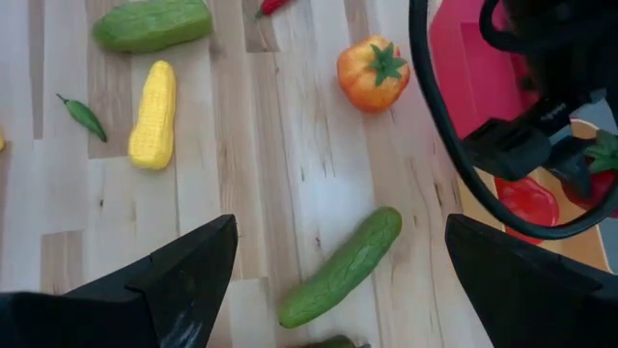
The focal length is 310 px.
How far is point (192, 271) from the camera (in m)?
0.074
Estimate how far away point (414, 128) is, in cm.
38.8
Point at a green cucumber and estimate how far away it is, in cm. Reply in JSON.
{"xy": [323, 291], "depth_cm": 30.0}
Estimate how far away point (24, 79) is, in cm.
33.5
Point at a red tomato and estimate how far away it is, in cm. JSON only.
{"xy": [524, 196], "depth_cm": 32.7}
